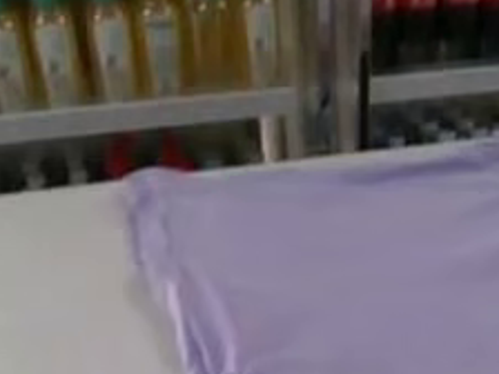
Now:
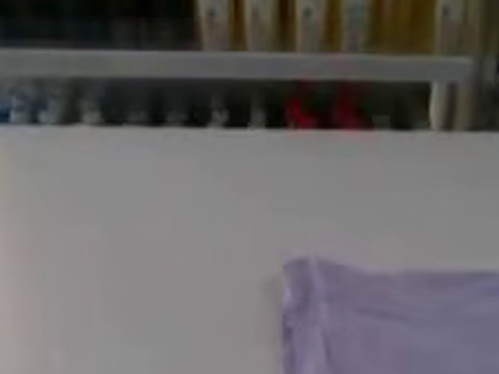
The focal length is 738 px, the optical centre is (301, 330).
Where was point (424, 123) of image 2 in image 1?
[257, 157]
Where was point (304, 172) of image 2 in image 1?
[122, 232]
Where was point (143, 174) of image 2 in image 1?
out of view
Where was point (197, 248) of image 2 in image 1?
out of view
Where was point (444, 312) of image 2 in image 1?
out of view
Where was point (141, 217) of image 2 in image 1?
out of view
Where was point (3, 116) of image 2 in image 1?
out of view
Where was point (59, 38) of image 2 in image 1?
out of view
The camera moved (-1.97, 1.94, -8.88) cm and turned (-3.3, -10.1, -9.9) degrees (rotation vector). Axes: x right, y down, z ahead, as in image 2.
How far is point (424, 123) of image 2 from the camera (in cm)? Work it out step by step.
Same point in image 1: (257, 157)
Lens distortion: small
Corrected for the turn = (257, 157) rotated by (3.3, 10.1, 9.9) degrees = (422, 116)
Disparity in y = 116 − 123 = -7 px, too small to triangulate
Depth by eye ≈ 132.9 cm
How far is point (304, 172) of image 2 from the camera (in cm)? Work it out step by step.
Same point in image 1: (122, 232)
Lens distortion: small
Corrected for the turn = (122, 232) rotated by (3.3, 10.1, 9.9) degrees = (276, 173)
Disparity in x = 276 − 304 = -28 px
Pixels from centre = 276 − 301 = -25 px
Depth = (focal length × move right − pixels from centre × move ahead) ÷ disparity = (738 × (-1.97) − (-25) × (-8.88)) ÷ (-28) = (-1453.86 − 222) ÷ (-28) = -1675.86 ÷ (-28) = 59.9 cm
